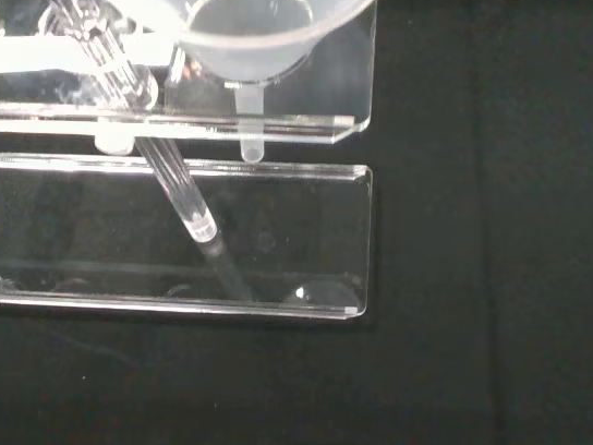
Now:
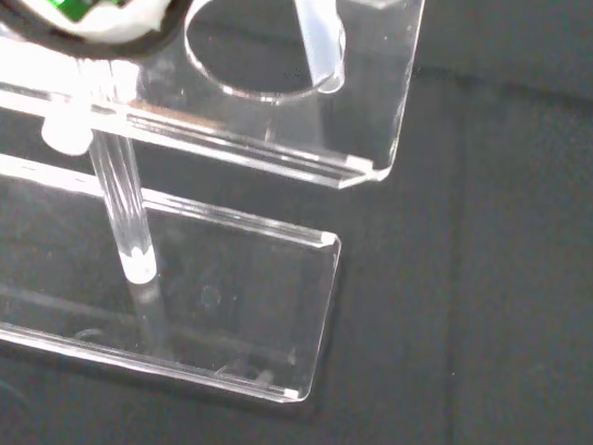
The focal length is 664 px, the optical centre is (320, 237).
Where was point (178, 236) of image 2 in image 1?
[228, 194]
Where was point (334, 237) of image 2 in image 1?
[365, 168]
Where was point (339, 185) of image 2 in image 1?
[332, 141]
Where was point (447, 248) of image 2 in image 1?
[471, 156]
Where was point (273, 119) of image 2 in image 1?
[269, 99]
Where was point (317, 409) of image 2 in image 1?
[375, 320]
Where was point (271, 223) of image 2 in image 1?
[307, 166]
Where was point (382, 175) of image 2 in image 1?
[362, 126]
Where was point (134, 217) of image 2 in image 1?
[186, 188]
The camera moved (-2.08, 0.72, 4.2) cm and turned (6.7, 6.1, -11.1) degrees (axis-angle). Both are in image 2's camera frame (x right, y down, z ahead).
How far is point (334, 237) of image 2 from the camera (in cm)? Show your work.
Same point in image 1: (365, 168)
Lens distortion: small
With the camera's turn undone = (365, 168) rotated by (-6.7, -6.1, 11.1) degrees = (299, 249)
Disparity in x = 299 - 334 = -35 px
Pixels from centre = 299 - 320 = -21 px
Depth = (focal length × move right - pixels from centre × move ahead) / disparity = (664 × (-2.08) - (-21) × 4.2) / (-35) = (-1381.12 - (-88.2)) / (-35) = -1292.92 / (-35) = 36.9 cm
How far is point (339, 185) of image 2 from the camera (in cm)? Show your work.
Same point in image 1: (332, 141)
Lens distortion: small
With the camera's turn undone = (332, 141) rotated by (-6.7, -6.1, 11.1) degrees = (272, 216)
Disparity in x = 272 - 339 = -67 px
Pixels from centre = 272 - 320 = -48 px
Depth = (focal length × move right - pixels from centre × move ahead) / disparity = (664 × (-2.08) - (-48) × 4.2) / (-67) = (-1381.12 - (-201.6)) / (-67) = -1179.52 / (-67) = 17.6 cm
